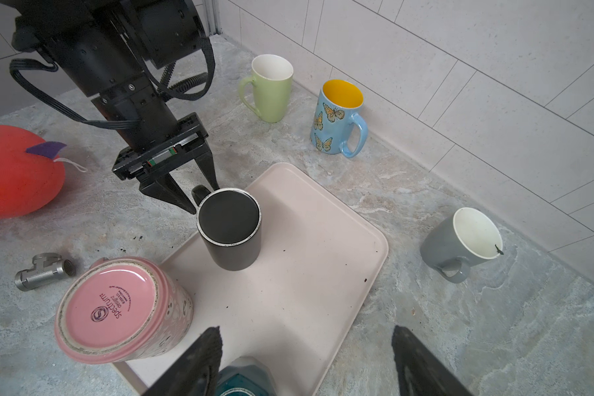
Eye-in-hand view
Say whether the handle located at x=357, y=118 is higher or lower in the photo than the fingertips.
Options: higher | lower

higher

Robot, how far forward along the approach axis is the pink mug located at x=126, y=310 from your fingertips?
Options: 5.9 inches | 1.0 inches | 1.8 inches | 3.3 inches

3.3 inches

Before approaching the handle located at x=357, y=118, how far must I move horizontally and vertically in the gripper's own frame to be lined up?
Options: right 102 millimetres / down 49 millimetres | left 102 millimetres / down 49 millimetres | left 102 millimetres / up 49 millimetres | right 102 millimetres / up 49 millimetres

right 102 millimetres / up 49 millimetres

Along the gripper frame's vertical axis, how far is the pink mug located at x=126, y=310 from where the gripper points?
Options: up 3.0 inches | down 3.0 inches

down 3.0 inches

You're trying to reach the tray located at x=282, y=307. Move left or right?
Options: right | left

left

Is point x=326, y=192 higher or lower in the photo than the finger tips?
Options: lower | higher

higher

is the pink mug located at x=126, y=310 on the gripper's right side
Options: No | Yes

No

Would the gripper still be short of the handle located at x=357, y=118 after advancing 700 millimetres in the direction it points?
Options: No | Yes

No

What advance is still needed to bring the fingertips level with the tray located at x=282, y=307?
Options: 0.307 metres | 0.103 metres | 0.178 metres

0.178 metres

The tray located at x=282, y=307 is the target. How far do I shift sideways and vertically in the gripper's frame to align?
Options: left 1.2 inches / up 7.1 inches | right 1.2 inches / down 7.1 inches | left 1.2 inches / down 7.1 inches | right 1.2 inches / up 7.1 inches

left 1.2 inches / down 7.1 inches

